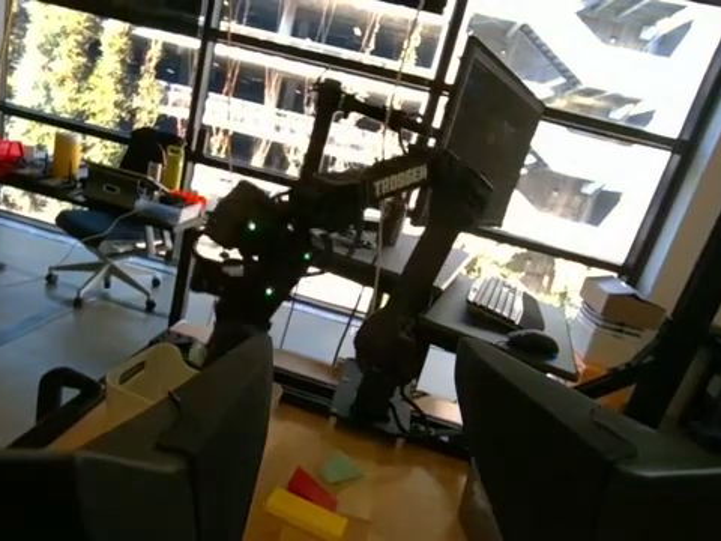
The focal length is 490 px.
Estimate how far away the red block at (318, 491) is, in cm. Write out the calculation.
Actual span: about 6.0 cm
Edges: (292, 478), (336, 500)
Apparent span = sqrt((336 - 292)^2 + (500 - 478)^2) = 49 px
Distance = focal length * actual span / apparent span = 490 * 6.0 / 49 = 60.0 cm
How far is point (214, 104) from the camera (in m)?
3.418
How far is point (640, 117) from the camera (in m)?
3.133
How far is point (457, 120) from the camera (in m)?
1.004
